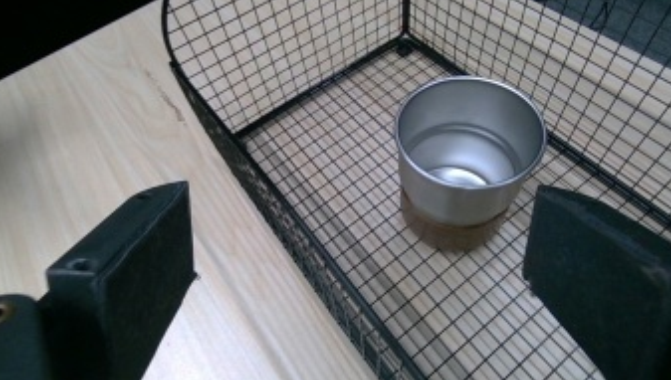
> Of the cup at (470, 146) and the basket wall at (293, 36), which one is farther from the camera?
The basket wall
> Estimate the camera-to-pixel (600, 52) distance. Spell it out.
Thirty-six centimetres
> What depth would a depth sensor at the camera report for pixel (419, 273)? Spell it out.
Twenty-nine centimetres
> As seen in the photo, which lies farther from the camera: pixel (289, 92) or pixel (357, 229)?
Pixel (289, 92)
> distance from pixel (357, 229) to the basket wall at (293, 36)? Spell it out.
Twenty-two centimetres
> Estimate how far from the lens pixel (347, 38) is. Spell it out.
Forty-one centimetres
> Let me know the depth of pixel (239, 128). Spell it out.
Thirty-seven centimetres
